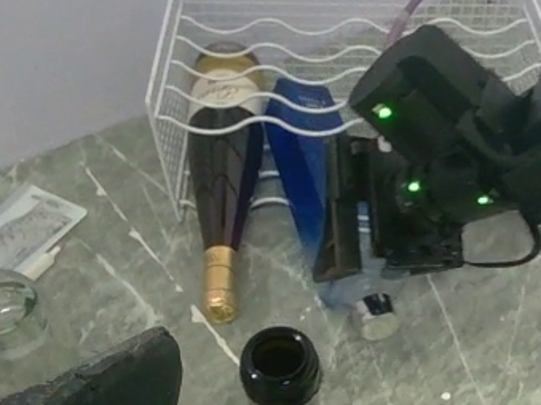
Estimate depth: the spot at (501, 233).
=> about 61.3 cm
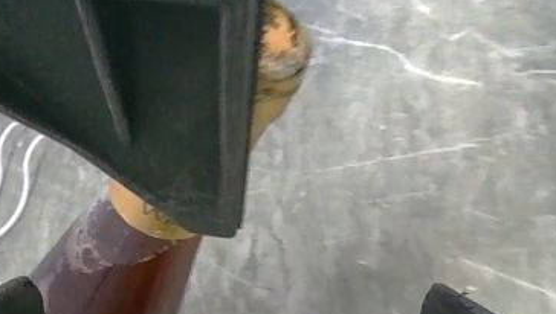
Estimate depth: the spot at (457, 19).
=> about 37.1 cm
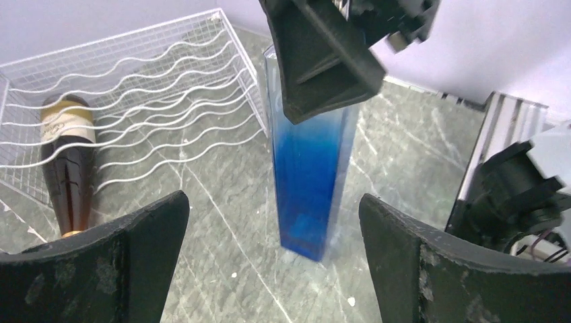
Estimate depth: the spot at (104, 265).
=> about 8.0 cm
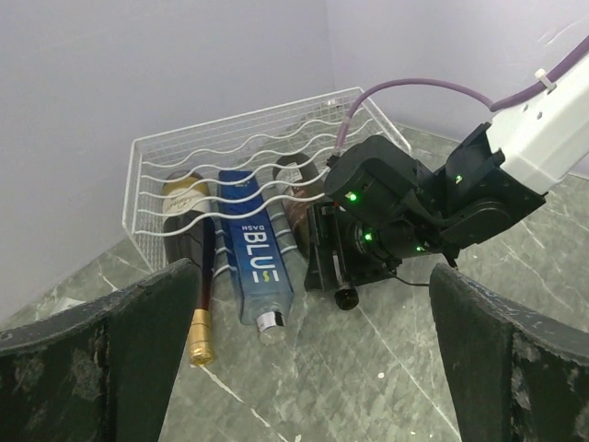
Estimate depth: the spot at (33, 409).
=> about 7.2 cm
